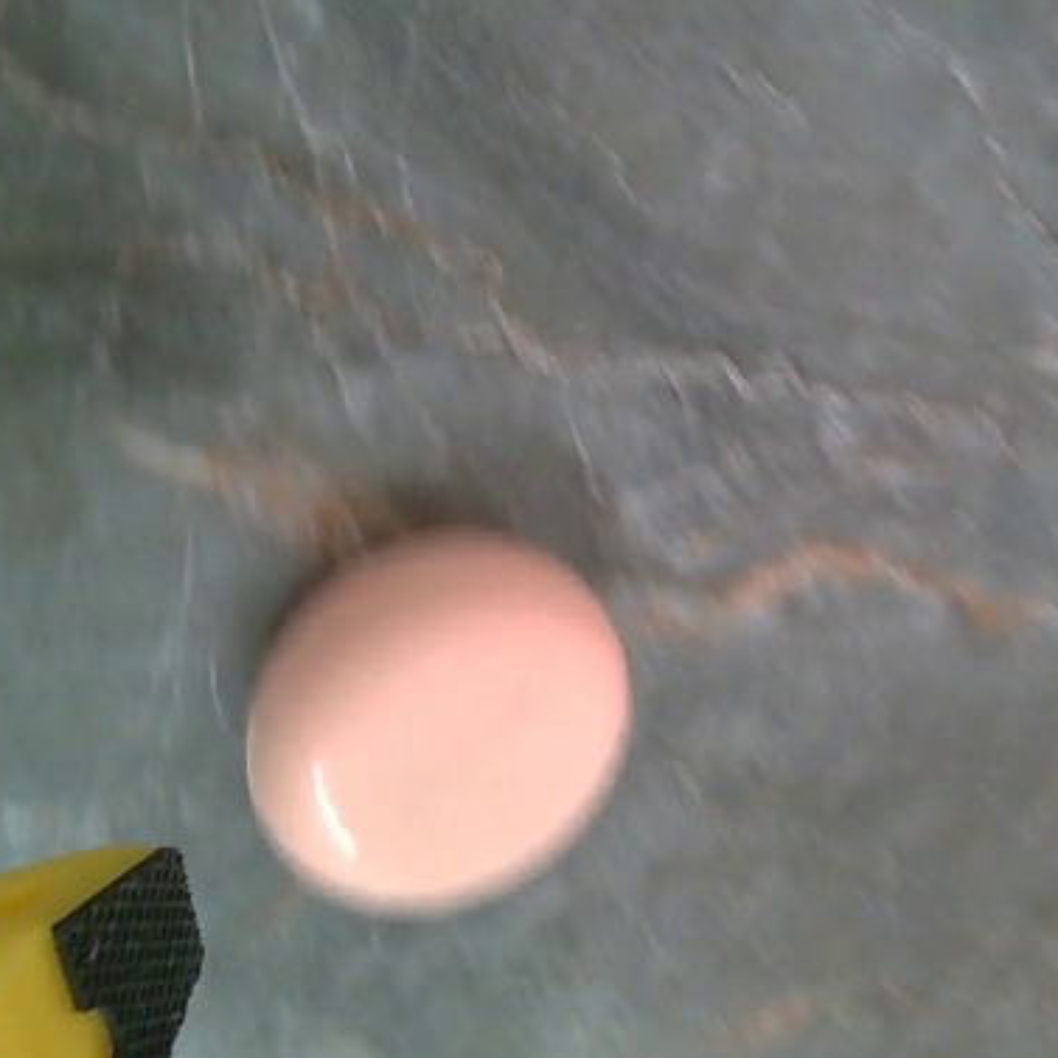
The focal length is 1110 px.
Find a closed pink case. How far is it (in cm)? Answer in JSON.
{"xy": [439, 717], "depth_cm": 13.1}
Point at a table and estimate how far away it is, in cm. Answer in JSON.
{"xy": [966, 211], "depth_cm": 17.1}
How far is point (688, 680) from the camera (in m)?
0.18
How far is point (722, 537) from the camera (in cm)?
17.1
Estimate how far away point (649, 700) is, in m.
0.18
